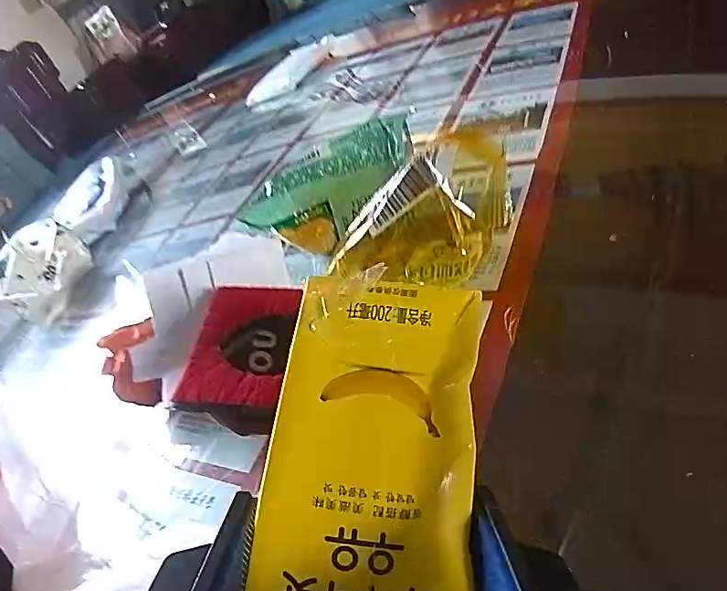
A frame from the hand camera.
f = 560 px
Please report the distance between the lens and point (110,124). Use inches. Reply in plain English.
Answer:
That's 67.3 inches.
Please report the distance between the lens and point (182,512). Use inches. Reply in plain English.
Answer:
That's 9.1 inches.
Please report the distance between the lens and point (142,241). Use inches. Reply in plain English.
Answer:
That's 20.5 inches.
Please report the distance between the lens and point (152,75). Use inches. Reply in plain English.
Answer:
That's 69.8 inches.
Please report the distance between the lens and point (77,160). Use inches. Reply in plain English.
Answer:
That's 75.7 inches.
